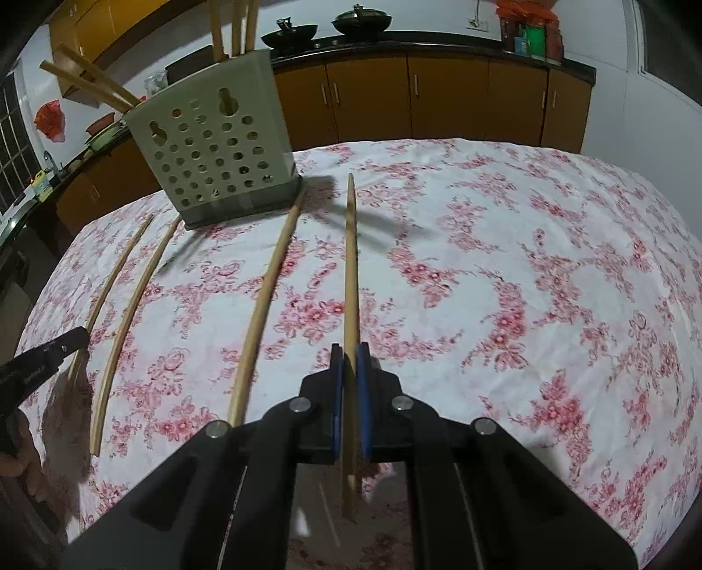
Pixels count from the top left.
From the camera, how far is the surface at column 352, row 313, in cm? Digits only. 14.6
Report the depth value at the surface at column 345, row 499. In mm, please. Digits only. 88
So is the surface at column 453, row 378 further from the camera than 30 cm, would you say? no
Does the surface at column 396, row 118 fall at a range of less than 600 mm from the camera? no
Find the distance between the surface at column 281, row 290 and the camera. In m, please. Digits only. 0.168
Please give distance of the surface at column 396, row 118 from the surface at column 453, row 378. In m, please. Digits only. 1.337
